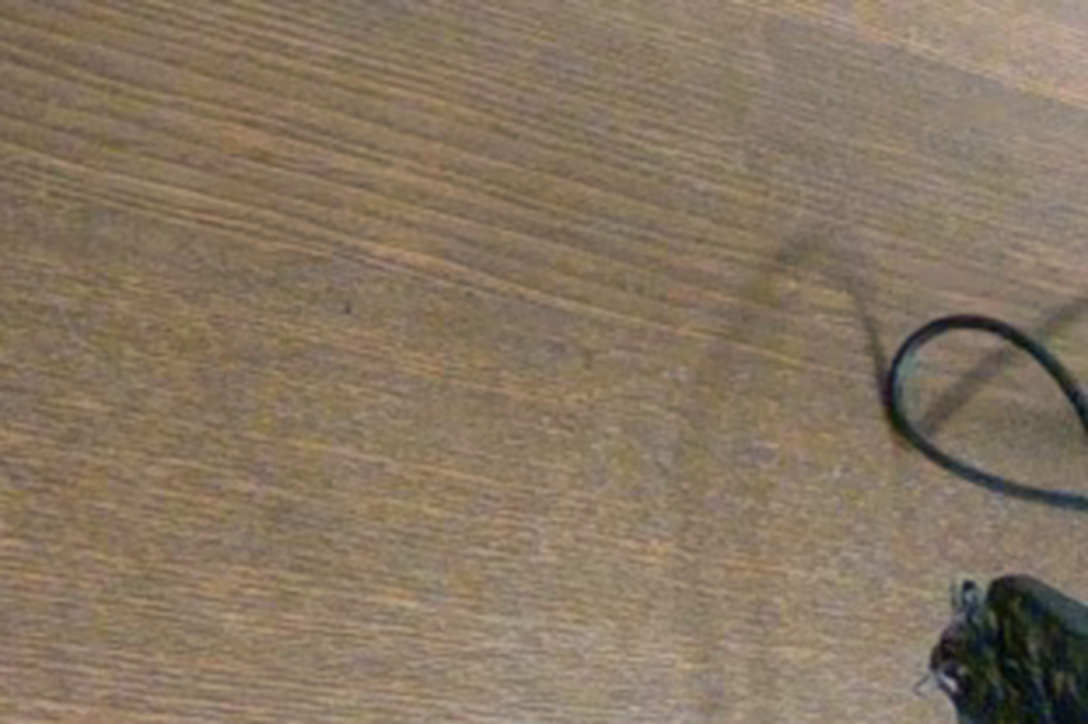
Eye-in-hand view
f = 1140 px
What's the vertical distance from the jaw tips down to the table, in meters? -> approximately 0.156 meters
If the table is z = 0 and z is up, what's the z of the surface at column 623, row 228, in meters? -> approximately 0.000 meters
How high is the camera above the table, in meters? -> approximately 0.253 meters
